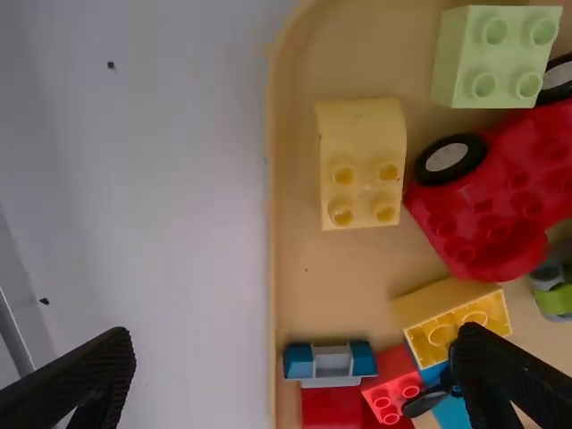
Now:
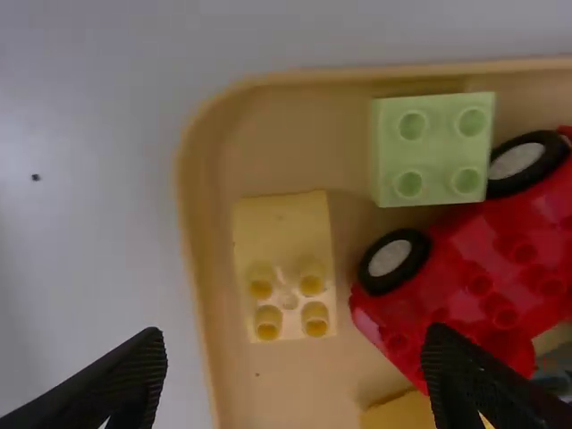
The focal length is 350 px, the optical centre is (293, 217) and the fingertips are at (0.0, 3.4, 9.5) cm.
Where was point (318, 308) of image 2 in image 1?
[389, 196]
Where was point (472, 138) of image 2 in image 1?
[540, 48]
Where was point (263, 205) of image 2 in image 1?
[340, 105]
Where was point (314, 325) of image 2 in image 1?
[383, 212]
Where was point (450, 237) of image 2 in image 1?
[502, 138]
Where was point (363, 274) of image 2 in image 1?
[419, 171]
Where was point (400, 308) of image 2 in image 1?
[454, 198]
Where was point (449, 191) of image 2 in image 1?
[513, 95]
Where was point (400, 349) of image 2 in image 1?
[449, 234]
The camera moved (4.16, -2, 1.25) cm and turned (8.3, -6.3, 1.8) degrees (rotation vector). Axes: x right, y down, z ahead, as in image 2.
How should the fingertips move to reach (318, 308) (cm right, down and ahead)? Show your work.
Match in image 1: (389, 196)
Lens distortion: small
With the camera's turn undone = (389, 196) rotated by (-8.3, 6.3, -1.8) degrees = (432, 243)
Disparity in x = 432 − 318 = 114 px
Pixels from centre = 432 − 293 = 139 px
Depth = (focal length × move right − pixels from centre × move ahead) / disparity = (350 × 4.16 − 139 × 1.25) / 114 = (1456 − 173.75) / 114 = 1282.25 / 114 = 11.2 cm
Right of the camera = (x − centre x) × depth / focal length = (318 − 293) × 11.2 / 350 = 0.8 cm
Down from the camera = (y − centre y) × depth / focal length = (308 − 217) × 11.2 / 350 = 2.9 cm
From the fingertips = (right, down, depth) − fingertips = (0.8, 2.9, 11.2) − (0.0, 3.4, 9.5) = (0.8, -0.5, 1.7) cm
If I closed now, would that point be between the fingertips? no
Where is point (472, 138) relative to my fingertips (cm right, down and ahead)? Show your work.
Match in image 1: (540, 48)
Lens distortion: small
With the camera's turn undone = (540, 48) rotated by (-8.3, 6.3, -1.8) degrees = (580, 87)
Disparity in x = 580 − 472 = 108 px
Pixels from centre = 580 − 293 = 287 px
Depth = (focal length × move right − pixels from centre × move ahead) / disparity = (350 × 4.16 − 287 × 1.25) / 108 = (1456 − 358.75) / 108 = 1097.25 / 108 = 10.2 cm
Right of the camera = (x − centre x) × depth / focal length = (472 − 293) × 10.2 / 350 = 5.2 cm
Down from the camera = (y − centre y) × depth / focal length = (138 − 217) × 10.2 / 350 = -2.3 cm
From the fingertips = (right, down, depth) − fingertips = (5.2, -2.3, 10.2) − (0.0, 3.4, 9.5) = (5.2, -5.7, 0.7) cm
If I closed now, would that point be between the fingertips? no
